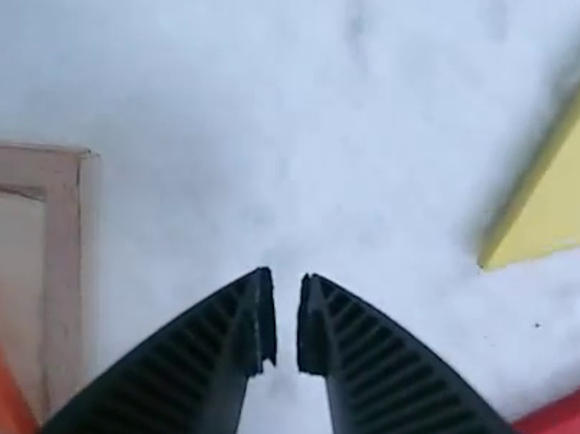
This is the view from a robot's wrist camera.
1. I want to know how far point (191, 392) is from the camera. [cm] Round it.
Roughly 10 cm from the viewpoint.
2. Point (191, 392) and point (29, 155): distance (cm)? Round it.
Best guess: 9 cm.
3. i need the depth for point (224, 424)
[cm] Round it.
11 cm from the camera.
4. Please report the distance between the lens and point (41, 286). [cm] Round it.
Approximately 18 cm.
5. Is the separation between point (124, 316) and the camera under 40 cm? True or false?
True
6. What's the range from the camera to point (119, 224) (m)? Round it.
Roughly 0.17 m.
